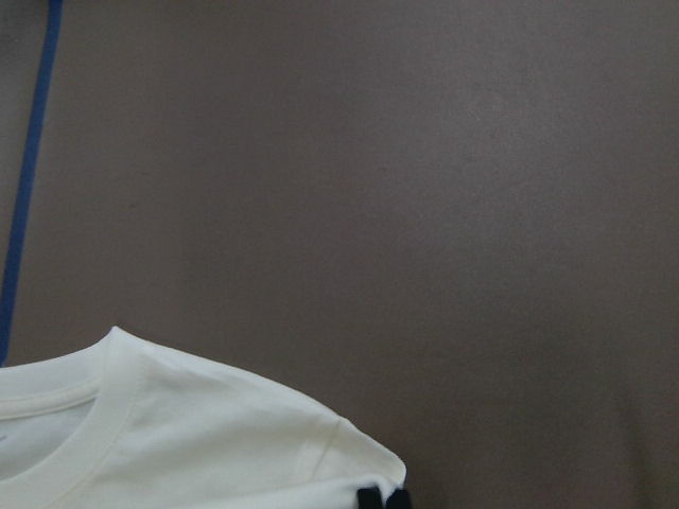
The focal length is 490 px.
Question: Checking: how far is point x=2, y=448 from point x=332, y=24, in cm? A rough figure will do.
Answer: 31 cm.

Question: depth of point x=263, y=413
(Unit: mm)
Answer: 249 mm.

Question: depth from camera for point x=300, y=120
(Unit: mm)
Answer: 294 mm.

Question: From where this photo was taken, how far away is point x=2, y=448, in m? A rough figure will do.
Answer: 0.26 m.

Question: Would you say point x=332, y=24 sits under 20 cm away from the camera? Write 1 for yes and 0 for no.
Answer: 0

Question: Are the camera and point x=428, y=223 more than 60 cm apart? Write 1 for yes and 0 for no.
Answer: 0

